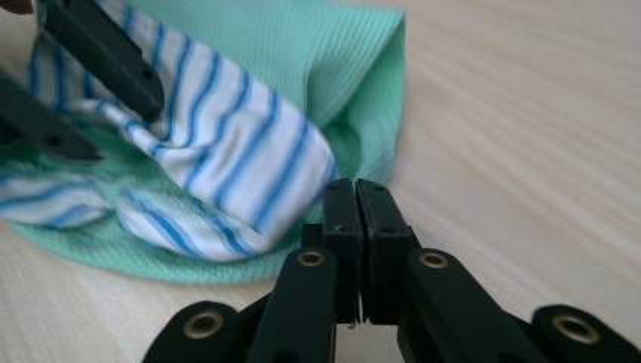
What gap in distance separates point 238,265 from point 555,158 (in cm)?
13.9

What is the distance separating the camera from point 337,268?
71mm

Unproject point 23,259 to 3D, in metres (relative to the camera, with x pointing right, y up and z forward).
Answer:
(-0.118, -0.031, 0.130)

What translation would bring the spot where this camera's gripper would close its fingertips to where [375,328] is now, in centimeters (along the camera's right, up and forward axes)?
(1.0, -4.4, 0.0)

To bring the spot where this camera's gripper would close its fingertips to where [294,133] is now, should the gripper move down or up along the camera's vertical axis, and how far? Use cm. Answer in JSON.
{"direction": "up", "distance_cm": 2.2}

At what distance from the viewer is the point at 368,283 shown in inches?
2.89

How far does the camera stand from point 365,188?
3.65 inches

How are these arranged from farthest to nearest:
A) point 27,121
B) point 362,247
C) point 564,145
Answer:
1. point 564,145
2. point 27,121
3. point 362,247

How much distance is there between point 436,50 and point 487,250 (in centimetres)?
10.9

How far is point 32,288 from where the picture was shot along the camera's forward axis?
4.91 inches

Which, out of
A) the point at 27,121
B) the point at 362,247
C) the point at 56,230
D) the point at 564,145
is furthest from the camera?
the point at 564,145

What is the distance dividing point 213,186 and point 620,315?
146 mm

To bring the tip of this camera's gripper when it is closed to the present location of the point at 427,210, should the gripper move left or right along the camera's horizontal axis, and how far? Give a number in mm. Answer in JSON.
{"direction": "right", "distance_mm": 35}

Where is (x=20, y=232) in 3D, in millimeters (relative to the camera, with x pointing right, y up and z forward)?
(-113, -19, 124)

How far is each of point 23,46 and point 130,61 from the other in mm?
133

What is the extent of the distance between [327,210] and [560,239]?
102 mm

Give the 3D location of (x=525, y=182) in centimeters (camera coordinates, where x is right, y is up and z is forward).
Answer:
(8.6, 0.0, 13.7)

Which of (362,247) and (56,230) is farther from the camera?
(56,230)

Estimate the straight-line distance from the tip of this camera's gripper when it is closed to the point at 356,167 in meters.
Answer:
0.02

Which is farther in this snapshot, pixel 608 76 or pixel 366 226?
pixel 608 76

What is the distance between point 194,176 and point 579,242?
146 millimetres

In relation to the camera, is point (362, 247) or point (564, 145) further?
point (564, 145)

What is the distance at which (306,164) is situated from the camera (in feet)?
0.33

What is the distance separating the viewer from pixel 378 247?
0.07m

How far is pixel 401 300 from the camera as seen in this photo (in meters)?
0.07

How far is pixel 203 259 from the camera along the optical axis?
0.11 meters

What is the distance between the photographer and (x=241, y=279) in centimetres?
10.3
